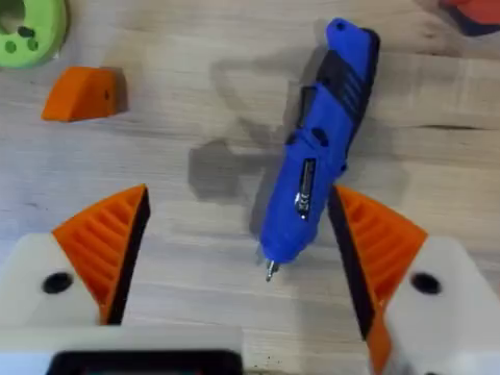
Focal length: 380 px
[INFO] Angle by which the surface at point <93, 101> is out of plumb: 2 degrees
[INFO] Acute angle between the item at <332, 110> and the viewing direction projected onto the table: 13 degrees
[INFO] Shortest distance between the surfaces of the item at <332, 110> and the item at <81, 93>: 0.145 m
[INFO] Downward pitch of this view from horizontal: 76 degrees
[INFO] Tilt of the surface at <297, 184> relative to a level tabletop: 19 degrees
